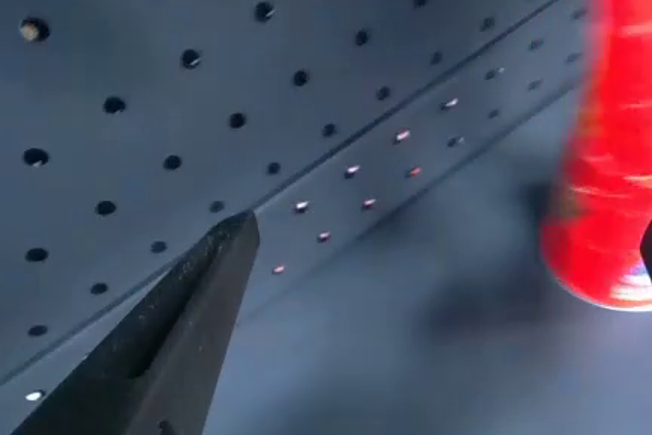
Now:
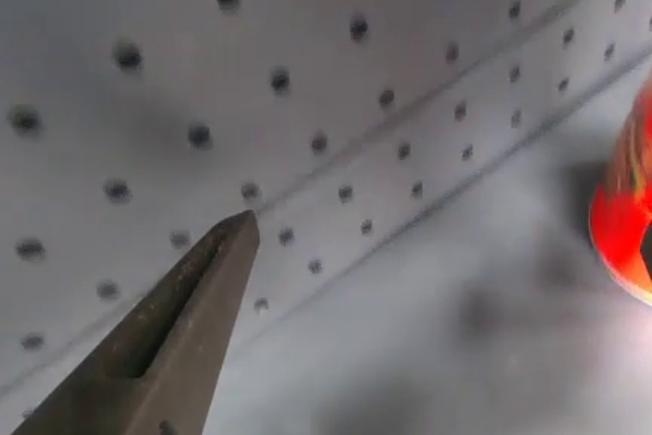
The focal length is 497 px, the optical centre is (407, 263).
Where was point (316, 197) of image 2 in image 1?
[273, 212]
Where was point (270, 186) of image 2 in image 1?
[234, 203]
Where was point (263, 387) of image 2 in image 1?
[231, 375]
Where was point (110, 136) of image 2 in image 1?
[101, 165]
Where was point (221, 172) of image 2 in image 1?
[192, 192]
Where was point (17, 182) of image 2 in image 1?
[27, 201]
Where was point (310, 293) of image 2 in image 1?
[274, 295]
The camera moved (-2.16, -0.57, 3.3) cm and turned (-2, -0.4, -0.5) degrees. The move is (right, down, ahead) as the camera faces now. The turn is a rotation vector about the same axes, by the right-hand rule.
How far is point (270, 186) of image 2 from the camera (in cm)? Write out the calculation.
Match in image 1: (234, 203)
Lens distortion: small
Without the rotation = (234, 203) rotated by (2, 0.4, 0.5) degrees = (238, 184)
Shift in x = 238 - 270 = -32 px
Pixels from centre = 238 - 407 = -169 px
Depth = (focal length * move right - pixels from centre * move ahead) / shift = (497 * (-2.16) - (-169) * 3.3) / (-32) = (-1073.52 - (-557.7)) / (-32) = -515.82 / (-32) = 16.1 cm
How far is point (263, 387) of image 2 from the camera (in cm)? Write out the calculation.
Match in image 1: (231, 375)
Lens distortion: small
Without the rotation = (231, 375) rotated by (2, 0.4, 0.5) degrees = (235, 355)
Shift in y = 355 - 387 = -32 px
Pixels from centre = 355 - 263 = 92 px
Depth = (focal length * move down - pixels from centre * move ahead) / shift = (497 * (-0.57) - 92 * 3.3) / (-32) = (-283.29 - 303.6) / (-32) = -586.89 / (-32) = 18.3 cm
